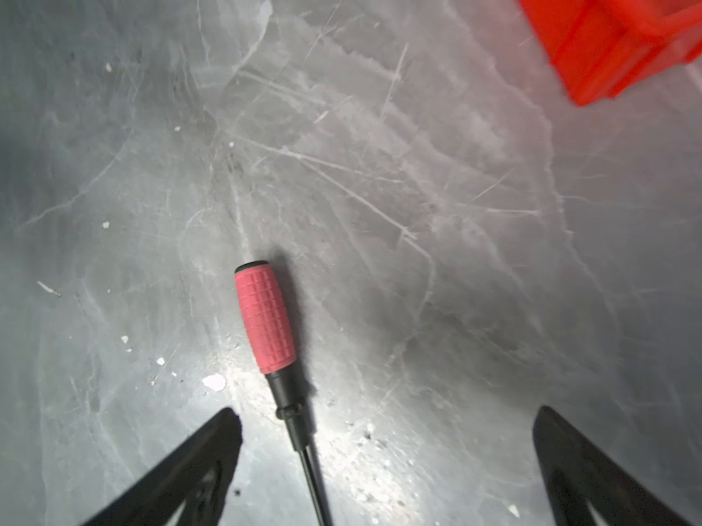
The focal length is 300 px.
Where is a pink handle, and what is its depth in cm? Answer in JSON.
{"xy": [263, 311], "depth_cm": 15.7}
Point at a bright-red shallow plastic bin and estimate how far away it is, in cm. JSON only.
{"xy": [611, 42], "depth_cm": 13.2}
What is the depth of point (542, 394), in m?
0.16
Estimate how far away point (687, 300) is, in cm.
15.8
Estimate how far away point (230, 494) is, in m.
0.17
